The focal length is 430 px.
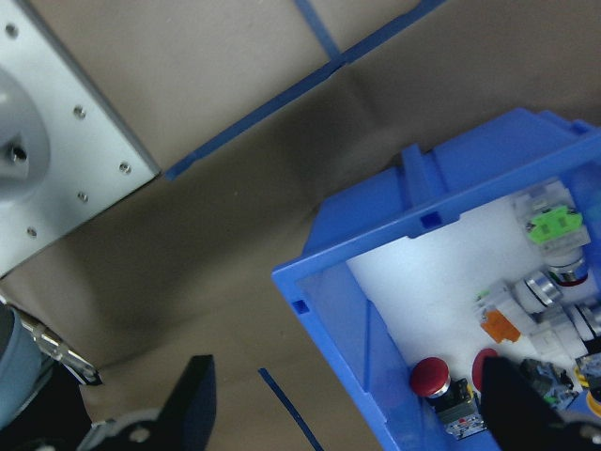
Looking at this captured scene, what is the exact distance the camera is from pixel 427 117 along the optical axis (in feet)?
1.146

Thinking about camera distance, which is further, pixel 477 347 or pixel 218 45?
pixel 477 347

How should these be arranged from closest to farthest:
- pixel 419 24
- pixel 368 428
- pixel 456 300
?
pixel 419 24
pixel 456 300
pixel 368 428

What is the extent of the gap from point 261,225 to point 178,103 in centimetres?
12.8

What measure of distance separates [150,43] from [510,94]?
0.937 ft

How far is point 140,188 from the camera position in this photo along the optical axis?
1.301 feet

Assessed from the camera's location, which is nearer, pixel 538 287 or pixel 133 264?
pixel 538 287

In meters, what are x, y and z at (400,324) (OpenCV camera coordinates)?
(0.090, 0.092, 0.406)

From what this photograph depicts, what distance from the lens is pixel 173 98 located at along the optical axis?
1.192 ft

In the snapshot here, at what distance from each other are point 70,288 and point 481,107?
1.413ft

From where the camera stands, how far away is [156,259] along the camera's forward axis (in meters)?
0.430

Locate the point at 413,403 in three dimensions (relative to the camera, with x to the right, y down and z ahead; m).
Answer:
(0.097, 0.158, 0.386)

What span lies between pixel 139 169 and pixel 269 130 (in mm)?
120

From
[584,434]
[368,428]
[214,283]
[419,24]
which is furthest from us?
[368,428]

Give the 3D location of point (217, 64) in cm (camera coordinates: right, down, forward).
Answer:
(-7.0, -12.9, 34.8)

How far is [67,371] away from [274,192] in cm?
33.3

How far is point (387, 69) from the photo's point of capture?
0.337m

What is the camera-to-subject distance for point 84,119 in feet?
1.183

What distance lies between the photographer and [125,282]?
445 millimetres

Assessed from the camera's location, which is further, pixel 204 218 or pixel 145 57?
pixel 204 218

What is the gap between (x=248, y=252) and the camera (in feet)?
1.371

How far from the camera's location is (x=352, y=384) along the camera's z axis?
296mm

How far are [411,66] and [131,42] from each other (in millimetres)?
222
